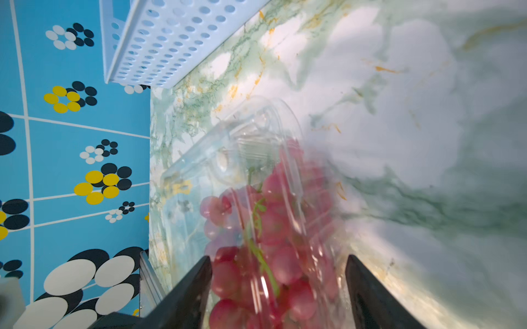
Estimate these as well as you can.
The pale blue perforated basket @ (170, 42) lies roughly 8.7 inches from the fingertips.
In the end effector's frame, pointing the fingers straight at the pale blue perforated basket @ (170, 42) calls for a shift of 4.3 inches left and 4.2 inches up.
